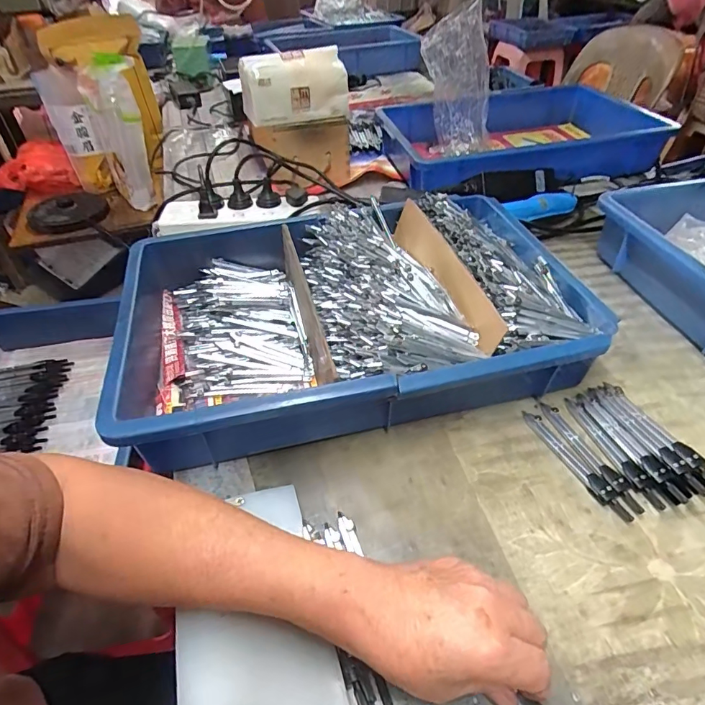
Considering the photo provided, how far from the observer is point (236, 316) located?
47.9cm

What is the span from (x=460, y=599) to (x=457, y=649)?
0.076 ft

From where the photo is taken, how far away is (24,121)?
70.03 inches

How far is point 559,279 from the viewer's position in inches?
18.27

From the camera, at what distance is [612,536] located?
0.337m

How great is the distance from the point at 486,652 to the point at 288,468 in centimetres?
20.3

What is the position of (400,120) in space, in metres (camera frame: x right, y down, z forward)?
(0.088, -0.427, 0.842)

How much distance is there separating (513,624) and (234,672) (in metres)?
0.161

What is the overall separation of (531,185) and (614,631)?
555 millimetres

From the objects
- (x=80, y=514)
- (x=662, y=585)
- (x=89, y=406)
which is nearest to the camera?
(x=80, y=514)

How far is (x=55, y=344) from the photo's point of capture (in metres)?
0.716

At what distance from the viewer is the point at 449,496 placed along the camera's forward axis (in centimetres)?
36.3

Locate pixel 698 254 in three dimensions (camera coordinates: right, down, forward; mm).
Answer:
(334, -95, 442)

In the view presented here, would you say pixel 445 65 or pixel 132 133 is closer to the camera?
pixel 445 65

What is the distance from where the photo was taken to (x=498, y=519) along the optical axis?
13.73 inches

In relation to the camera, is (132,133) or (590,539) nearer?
(590,539)

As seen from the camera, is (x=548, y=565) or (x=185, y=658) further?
(x=548, y=565)

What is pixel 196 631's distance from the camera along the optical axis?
272mm

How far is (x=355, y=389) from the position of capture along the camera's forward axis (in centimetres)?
34.7

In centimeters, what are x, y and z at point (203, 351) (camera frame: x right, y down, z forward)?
(-14.9, -0.1, 46.1)

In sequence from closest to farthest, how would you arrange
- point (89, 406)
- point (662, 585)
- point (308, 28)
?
point (662, 585) → point (89, 406) → point (308, 28)

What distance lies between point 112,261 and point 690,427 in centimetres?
156.1

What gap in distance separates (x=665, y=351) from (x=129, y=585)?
51.2 centimetres
